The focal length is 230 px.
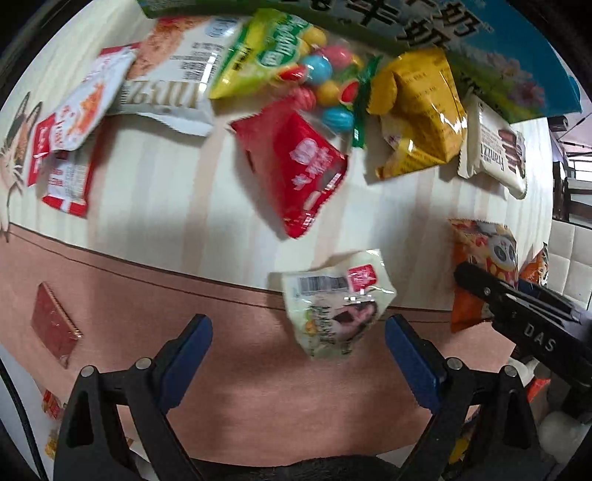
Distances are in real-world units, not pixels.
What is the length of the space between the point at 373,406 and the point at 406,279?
12.3cm

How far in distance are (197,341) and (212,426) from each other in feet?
0.405

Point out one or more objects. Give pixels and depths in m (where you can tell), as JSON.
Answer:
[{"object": "small white snack packet", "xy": [334, 305]}, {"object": "orange panda bag", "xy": [480, 252]}, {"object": "striped cream cloth", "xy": [166, 192], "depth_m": 0.101}, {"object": "pink band", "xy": [155, 318]}]

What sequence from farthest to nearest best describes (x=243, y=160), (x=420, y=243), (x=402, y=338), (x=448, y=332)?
(x=448, y=332) > (x=420, y=243) > (x=243, y=160) > (x=402, y=338)

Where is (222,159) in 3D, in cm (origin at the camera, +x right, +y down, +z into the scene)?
(-3.8, -4.5, 10.3)

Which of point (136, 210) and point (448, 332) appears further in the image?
point (448, 332)

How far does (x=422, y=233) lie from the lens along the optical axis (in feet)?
0.429

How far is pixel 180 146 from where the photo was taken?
9.7cm

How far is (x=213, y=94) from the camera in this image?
9.2cm

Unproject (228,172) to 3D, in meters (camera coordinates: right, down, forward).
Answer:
(-0.035, -0.038, 0.105)

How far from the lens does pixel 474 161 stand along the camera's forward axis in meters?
0.128

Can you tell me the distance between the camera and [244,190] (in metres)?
0.108

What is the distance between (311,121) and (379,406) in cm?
22.8

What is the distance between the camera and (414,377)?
0.223 ft

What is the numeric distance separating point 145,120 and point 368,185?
132 millimetres

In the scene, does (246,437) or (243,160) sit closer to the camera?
(243,160)

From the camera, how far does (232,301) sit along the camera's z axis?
4.66 inches

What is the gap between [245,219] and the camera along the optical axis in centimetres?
11.1
